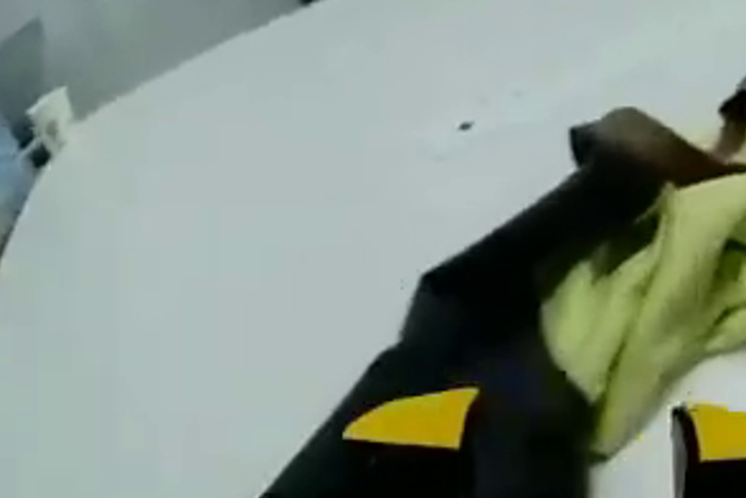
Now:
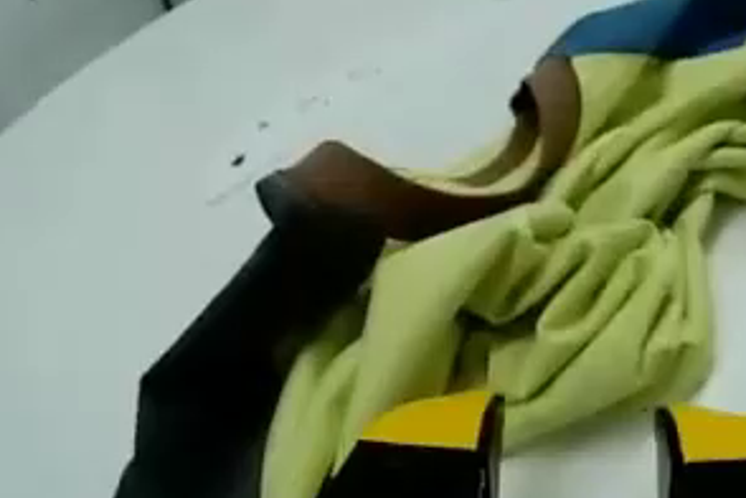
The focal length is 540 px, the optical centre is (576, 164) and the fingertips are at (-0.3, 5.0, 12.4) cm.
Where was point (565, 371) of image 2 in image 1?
out of view
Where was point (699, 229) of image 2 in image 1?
out of view
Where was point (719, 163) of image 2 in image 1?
out of view
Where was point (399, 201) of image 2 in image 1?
[676, 157]
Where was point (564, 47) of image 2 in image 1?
out of view
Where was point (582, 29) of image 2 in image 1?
out of view
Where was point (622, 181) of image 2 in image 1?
out of view
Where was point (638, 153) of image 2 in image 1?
out of view
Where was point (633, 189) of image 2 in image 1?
out of view
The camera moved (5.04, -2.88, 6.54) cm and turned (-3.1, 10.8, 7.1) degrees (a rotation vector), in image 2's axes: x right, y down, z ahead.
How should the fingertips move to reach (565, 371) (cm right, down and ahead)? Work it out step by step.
Same point in image 1: out of view, so can't triangulate
Depth ≈ 13.4 cm
Right of the camera ≈ -0.3 cm
Down from the camera ≈ 5.4 cm
From the fingertips = (right, down, depth) - fingertips = (-0.3, 5.4, 13.4) - (-0.3, 5.0, 12.4) = (0.0, 0.4, 1.0) cm
Between the fingers? maybe
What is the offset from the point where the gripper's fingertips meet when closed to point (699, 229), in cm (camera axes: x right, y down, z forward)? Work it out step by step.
Same point in image 1: out of view, so can't triangulate
Depth ≈ 17.7 cm
Right of the camera = (x - centre x) * depth / focal length = (699 - 576) * 17.7 / 540 = 4.0 cm
Down from the camera = (y - centre y) * depth / focal length = (229 - 164) * 17.7 / 540 = 2.1 cm
From the fingertips = (right, down, depth) - fingertips = (4.0, 2.1, 17.7) - (-0.3, 5.0, 12.4) = (4.3, -2.9, 5.3) cm
Between the fingers? no
